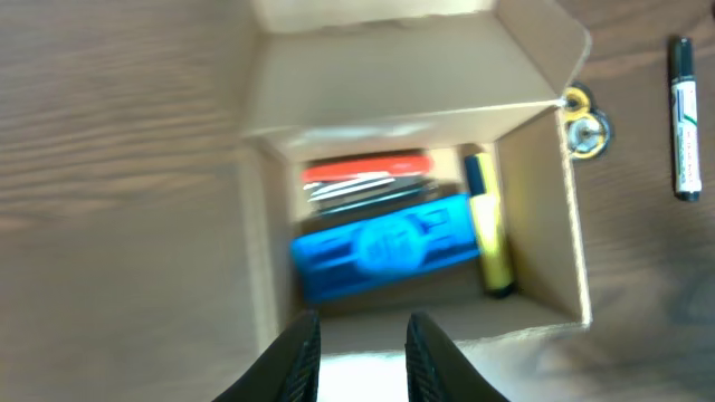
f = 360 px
From the hand's current position, the black pen seen at [688, 184] is to the right.
In the pointing direction, the distance still to close between the jaws and the yellow highlighter seen at [480, 171] is 20 cm.
Moving straight along its axis, the tool tip reaches the level of the black pen seen at [688, 184] after 20 cm.
Measured at the fingertips, my distance to the blue magnetic whiteboard duster seen at [375, 251] is 19 cm.
To grasp the yellow highlighter seen at [480, 171], the jaws have to slide right.
